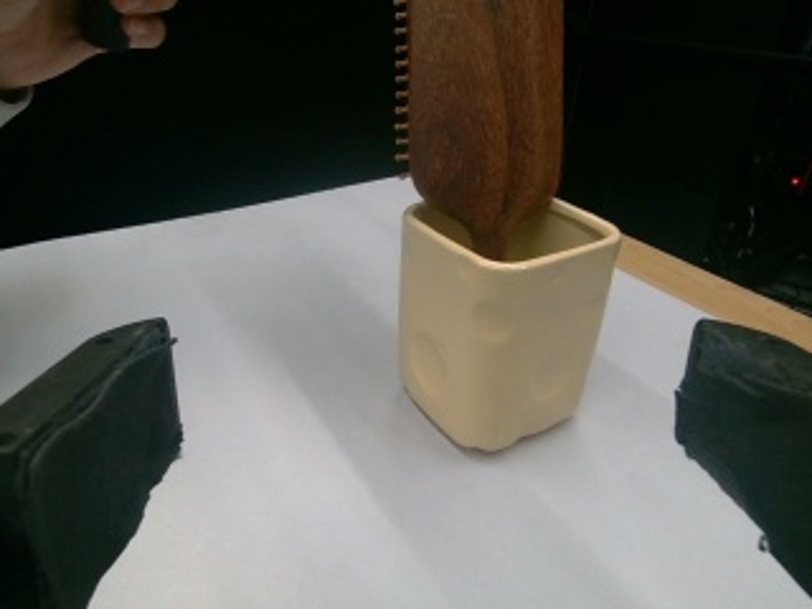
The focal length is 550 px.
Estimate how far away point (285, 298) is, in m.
0.413
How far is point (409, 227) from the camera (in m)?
0.260
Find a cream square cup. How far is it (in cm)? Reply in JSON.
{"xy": [498, 318], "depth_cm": 23.1}
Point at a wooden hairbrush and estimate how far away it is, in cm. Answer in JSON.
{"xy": [480, 46], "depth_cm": 23.2}
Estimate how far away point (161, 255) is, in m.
0.471
